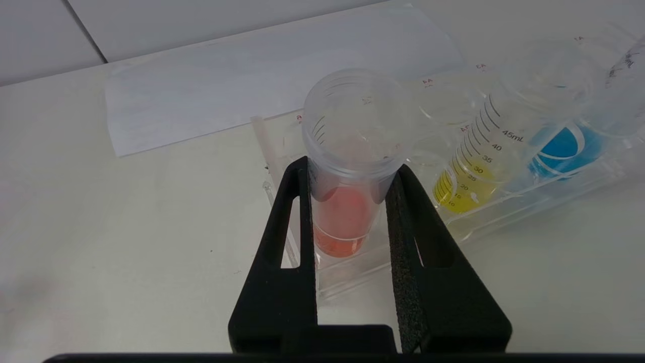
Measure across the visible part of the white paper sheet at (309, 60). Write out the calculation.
Real size: about 30.3 cm
Edge pixels: (107, 114), (436, 27)
Apparent size = sqrt((436 - 107)^2 + (114 - 27)^2) = 340 px
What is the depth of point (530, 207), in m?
0.22
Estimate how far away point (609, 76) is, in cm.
15.4
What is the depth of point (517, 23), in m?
0.33
